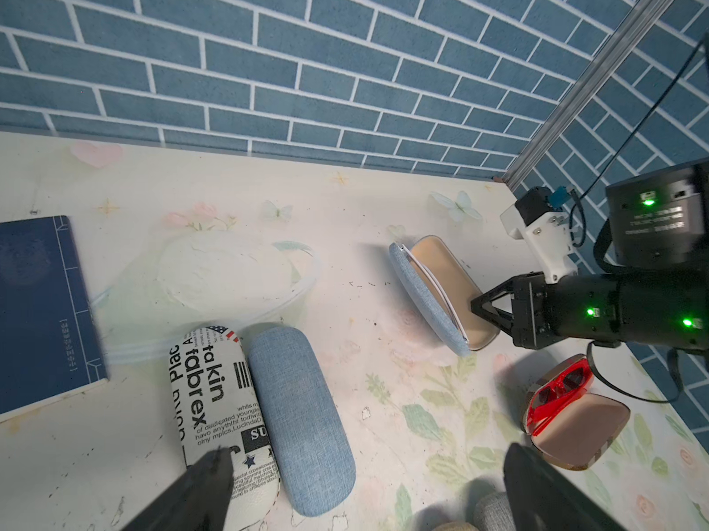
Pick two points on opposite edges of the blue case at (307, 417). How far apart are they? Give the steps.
True span ≈ 5.9 cm
Endpoints: (268, 430), (336, 409)
Apparent span = √((336 − 268)² + (430 − 409)²) = 71 px
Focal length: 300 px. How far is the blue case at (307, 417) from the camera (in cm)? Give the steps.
Depth = focal length × true span / apparent span = 300 × 5.9 / 71 = 24.9 cm
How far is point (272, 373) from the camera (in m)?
0.272
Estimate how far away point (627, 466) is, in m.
0.406
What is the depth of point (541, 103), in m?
0.633
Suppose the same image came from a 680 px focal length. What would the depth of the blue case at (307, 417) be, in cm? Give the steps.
Depth = focal length × true span / apparent span = 680 × 5.9 / 71 = 56.5 cm
